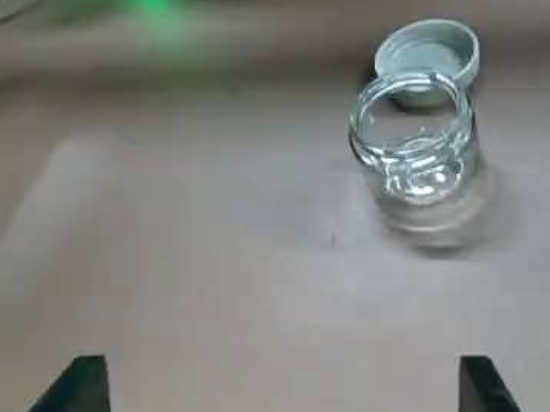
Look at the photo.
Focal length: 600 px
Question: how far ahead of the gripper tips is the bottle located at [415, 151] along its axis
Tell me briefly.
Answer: The axial distance from the jaws to the bottle located at [415, 151] is 24.3cm.

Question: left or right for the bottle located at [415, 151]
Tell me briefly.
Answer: To bring the tool in line with the bottle located at [415, 151], nudge it right.

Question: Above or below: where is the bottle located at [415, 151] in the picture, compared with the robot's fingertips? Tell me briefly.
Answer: In the picture, the bottle located at [415, 151] is above the robot's fingertips.

